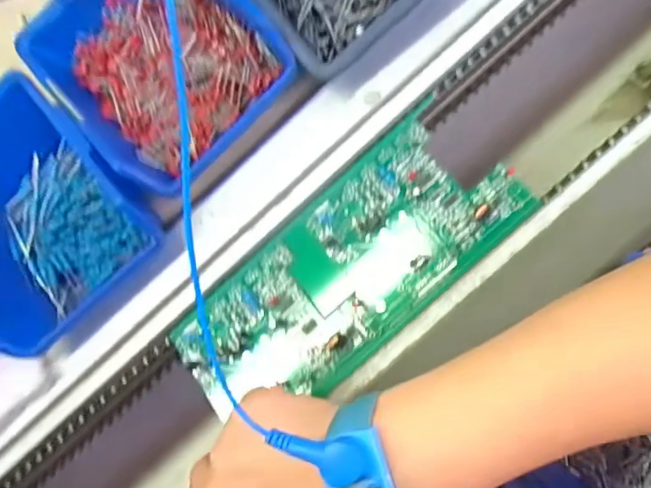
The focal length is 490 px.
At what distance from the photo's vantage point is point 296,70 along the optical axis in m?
0.297

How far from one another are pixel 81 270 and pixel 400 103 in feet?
0.783

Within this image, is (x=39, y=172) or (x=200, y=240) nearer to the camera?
(x=200, y=240)

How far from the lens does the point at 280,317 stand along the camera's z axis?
29.7 cm

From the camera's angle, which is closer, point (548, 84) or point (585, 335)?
point (585, 335)

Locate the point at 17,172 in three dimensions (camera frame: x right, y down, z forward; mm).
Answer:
(-197, -46, 364)

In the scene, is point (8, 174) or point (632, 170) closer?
point (632, 170)

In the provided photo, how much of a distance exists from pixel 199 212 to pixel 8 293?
131 mm

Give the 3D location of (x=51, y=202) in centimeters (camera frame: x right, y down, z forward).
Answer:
(-17.7, -2.7, 36.5)

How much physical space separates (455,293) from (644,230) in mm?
101

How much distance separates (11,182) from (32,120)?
44 millimetres

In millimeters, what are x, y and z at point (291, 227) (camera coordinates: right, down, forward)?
(-18, -10, 311)

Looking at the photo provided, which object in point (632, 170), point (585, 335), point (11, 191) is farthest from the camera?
point (11, 191)

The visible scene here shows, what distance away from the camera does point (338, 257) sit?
0.295m

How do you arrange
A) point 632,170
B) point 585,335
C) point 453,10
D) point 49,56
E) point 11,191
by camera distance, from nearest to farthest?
point 585,335, point 632,170, point 453,10, point 49,56, point 11,191

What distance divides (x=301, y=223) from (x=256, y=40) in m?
0.113

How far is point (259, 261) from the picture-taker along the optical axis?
1.033 ft

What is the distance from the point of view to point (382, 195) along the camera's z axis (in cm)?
29.3

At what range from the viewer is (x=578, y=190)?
0.242m

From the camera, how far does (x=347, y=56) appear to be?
290 mm

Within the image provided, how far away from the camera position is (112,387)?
0.335 metres

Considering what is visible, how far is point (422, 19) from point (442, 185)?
10.3 cm

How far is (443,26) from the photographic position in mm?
292
